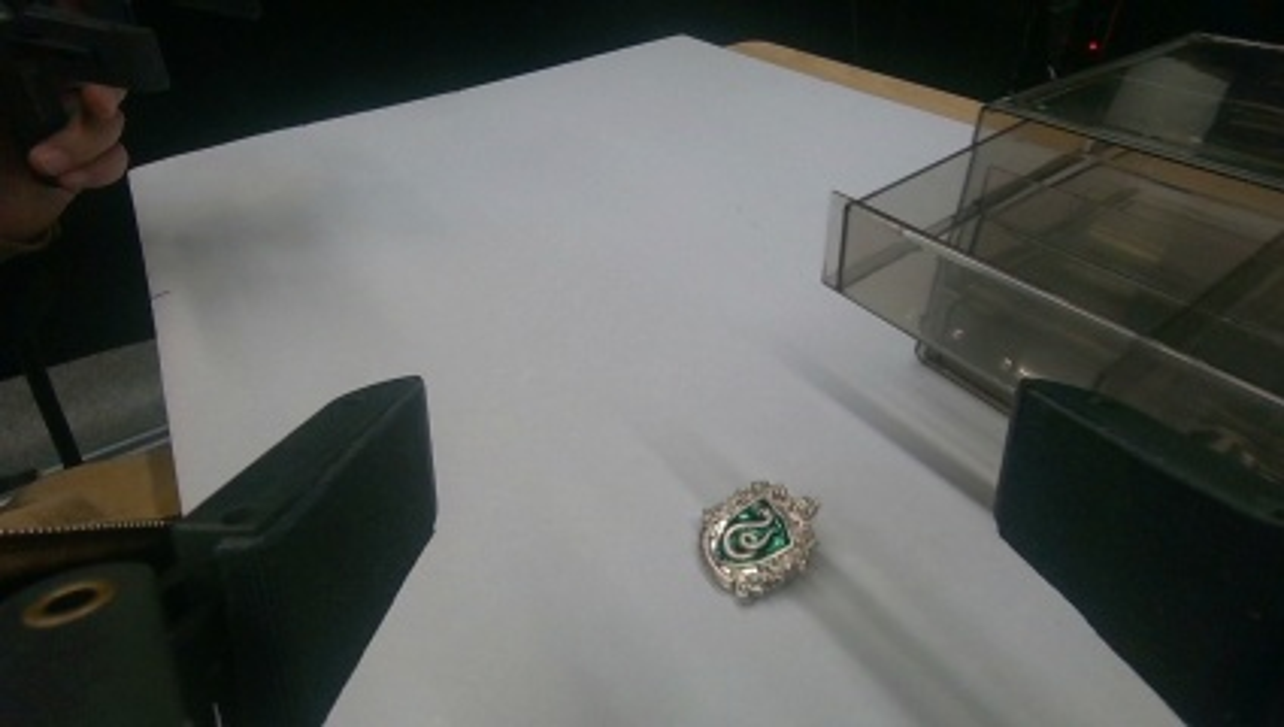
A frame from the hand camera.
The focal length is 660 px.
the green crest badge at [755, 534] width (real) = 38 mm
